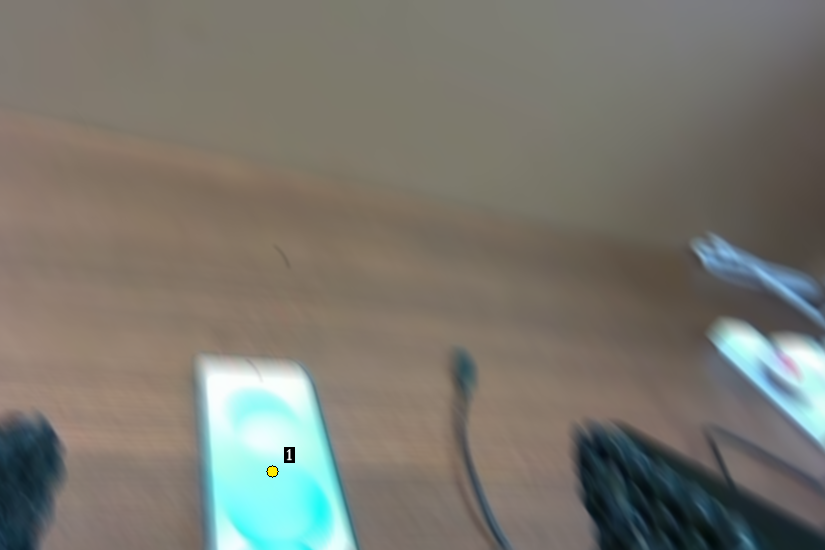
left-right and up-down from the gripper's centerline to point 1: Left 27mm and down 162mm.
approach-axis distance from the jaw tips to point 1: 145mm.
